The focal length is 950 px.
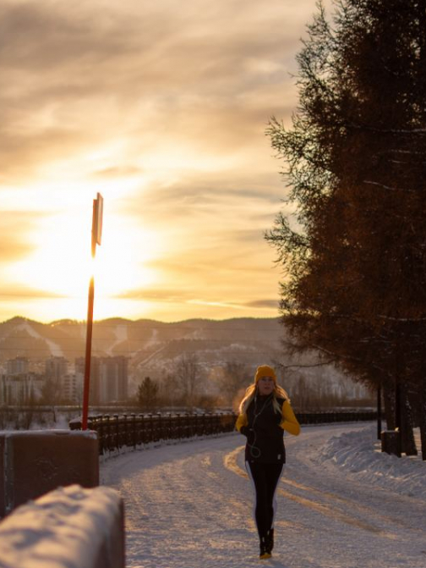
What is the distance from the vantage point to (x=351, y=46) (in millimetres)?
20826

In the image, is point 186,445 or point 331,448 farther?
point 186,445

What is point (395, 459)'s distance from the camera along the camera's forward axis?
22.2 meters

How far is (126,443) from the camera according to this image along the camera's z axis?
108 ft

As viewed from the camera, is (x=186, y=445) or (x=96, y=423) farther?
(x=186, y=445)

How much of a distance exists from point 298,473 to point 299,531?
35.2 feet

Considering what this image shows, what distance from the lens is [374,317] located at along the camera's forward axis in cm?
1925

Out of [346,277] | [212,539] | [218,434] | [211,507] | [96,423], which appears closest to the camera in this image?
[212,539]

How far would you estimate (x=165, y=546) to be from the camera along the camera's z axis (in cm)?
1006

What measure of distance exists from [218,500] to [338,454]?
13.0 metres

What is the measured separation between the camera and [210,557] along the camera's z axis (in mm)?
9311

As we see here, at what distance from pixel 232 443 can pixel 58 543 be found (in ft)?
126

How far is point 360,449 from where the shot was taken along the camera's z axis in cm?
2756

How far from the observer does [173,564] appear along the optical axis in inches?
350

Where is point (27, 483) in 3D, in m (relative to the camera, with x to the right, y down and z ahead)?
(-2.21, 2.38, 11.27)

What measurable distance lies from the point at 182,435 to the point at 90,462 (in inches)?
1306

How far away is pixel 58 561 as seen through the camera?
1807 mm

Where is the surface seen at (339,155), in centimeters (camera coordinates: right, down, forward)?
(244, -247, 1829)

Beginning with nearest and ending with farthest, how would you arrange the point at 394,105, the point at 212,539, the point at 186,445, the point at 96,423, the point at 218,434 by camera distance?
1. the point at 212,539
2. the point at 394,105
3. the point at 96,423
4. the point at 186,445
5. the point at 218,434

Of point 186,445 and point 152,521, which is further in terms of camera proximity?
point 186,445

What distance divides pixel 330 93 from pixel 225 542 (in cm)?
1071

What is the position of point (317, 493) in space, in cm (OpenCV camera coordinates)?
(185, 371, 1658)

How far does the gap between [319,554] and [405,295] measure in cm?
824
